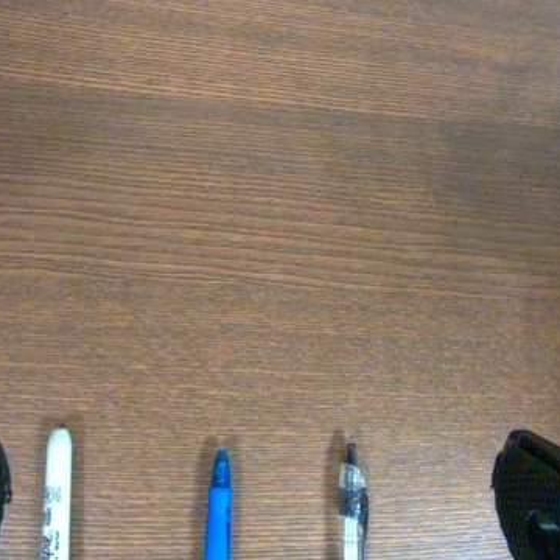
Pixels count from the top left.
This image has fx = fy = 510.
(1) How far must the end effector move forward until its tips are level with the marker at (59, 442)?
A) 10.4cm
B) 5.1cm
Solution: A
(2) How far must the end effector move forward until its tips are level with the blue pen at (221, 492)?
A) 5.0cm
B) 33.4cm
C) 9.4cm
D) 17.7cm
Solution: C
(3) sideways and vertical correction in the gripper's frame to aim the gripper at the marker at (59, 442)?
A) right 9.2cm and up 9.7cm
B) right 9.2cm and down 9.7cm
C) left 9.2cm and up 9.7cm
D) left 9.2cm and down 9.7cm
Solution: D
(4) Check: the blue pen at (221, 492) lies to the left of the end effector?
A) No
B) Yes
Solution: B
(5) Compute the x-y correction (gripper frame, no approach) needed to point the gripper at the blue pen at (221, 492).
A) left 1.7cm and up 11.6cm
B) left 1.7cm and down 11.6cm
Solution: B
